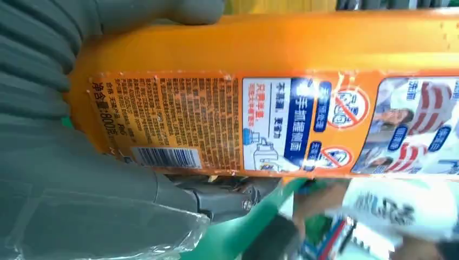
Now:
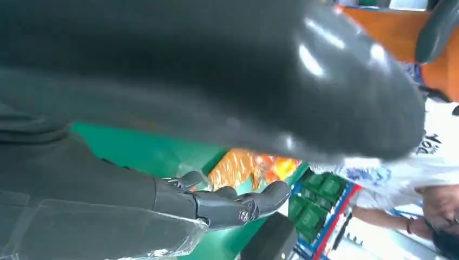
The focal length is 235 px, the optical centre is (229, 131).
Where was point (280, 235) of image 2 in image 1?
[283, 238]
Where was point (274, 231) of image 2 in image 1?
[277, 233]
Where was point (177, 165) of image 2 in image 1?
hidden
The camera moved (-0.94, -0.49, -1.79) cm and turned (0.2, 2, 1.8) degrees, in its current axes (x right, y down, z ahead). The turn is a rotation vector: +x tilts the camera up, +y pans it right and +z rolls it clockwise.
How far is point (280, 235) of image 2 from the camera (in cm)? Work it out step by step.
In image 1: (283, 238)
Lens distortion: small
Corrected for the turn = (283, 238) rotated by (-0.2, -2, -1.8) degrees = (278, 237)
Disparity in x = 278 - 280 = -2 px, too small to triangulate
Estimated depth ≈ 77.4 cm
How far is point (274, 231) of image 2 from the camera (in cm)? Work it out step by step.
In image 1: (277, 233)
Lens distortion: small
Corrected for the turn = (277, 233) rotated by (-0.2, -2, -1.8) degrees = (272, 232)
Disparity in x = 272 - 274 = -2 px, too small to triangulate
Estimated depth ≈ 78.1 cm
